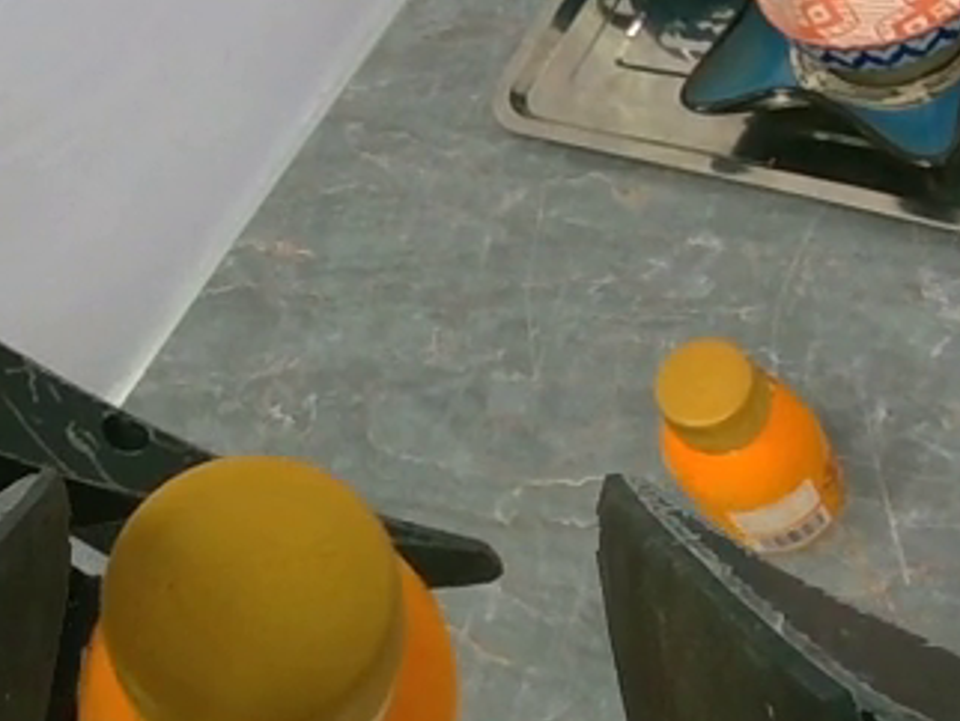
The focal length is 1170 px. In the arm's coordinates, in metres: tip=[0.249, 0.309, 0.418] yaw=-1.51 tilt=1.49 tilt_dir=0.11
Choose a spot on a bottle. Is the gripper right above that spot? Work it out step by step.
Bottle: pixel (272, 686)
Going straight down, the gripper lands at: (368, 527)
Error right in the picture ≈ -0.012 m
Error up in the picture ≈ -0.019 m
Picture right, in the arm's axes = (cos(yaw), sin(yaw)) = (cos(-1.51), sin(-1.51)) = (0.061, -0.998)
Picture up, in the arm's axes = (-sin(yaw), cos(yaw)) = (0.998, 0.061)
Move = error right * picture right + error up * picture up = -0.012 * (0.061, -0.998) + (-0.019) * (0.998, 0.061) = (-0.020, 0.011) m
Goal = tip + move = (0.249, 0.309) + (-0.020, 0.011) = (0.229, 0.320) m
Length of the move = sqrt((-0.020)^2 + 0.011^2) = 0.023 m
Lined up (within 0.02 m)? 0.023 >= 0.02, so no
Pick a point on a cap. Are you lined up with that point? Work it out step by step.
Cap: pixel (251, 582)
Going straight down, the gripper lands at: (368, 527)
Error right in the picture ≈ -0.013 m
Error up in the picture ≈ -0.006 m
Picture right, in the arm's axes = (cos(yaw), sin(yaw)) = (cos(-1.51), sin(-1.51)) = (0.061, -0.998)
Picture up, in the arm's axes = (-sin(yaw), cos(yaw)) = (0.998, 0.061)
Move = error right * picture right + error up * picture up = -0.013 * (0.061, -0.998) + (-0.006) * (0.998, 0.061) = (-0.007, 0.013) m
Goal = tip + move = (0.249, 0.309) + (-0.007, 0.013) = (0.242, 0.322) m
Length of the move = sqrt((-0.007)^2 + 0.013^2) = 0.015 m
Lined up (within 0.02 m)? 0.015 < 0.02, so yes
